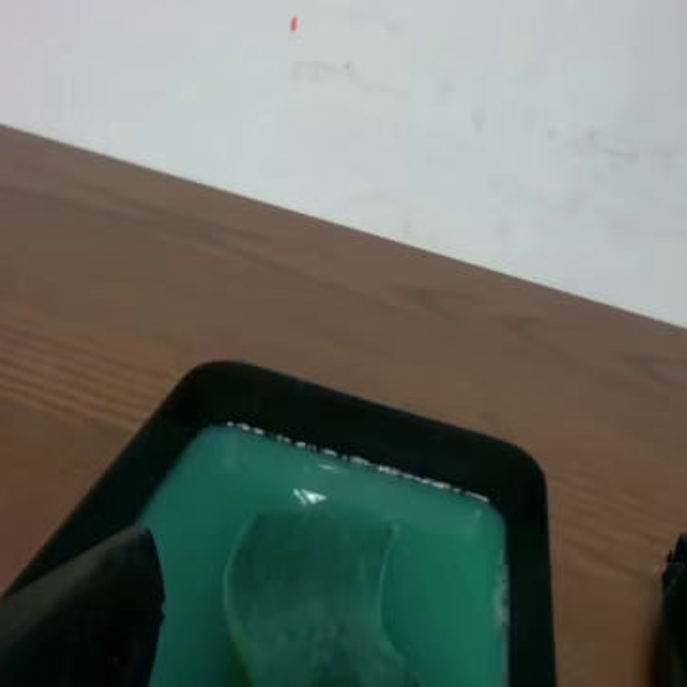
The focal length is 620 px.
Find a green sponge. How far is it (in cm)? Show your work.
Position in the image: (306, 565)
Edge pixels: (224, 597), (380, 597)
Apparent size = 380 − 224 = 156 px
True size ≈ 6.3 cm
Depth = focal length × true size ÷ apparent size = 620 × 6.3 ÷ 156 = 25.0 cm
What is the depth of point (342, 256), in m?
0.527
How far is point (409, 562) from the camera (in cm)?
27.9
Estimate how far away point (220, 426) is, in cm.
31.3
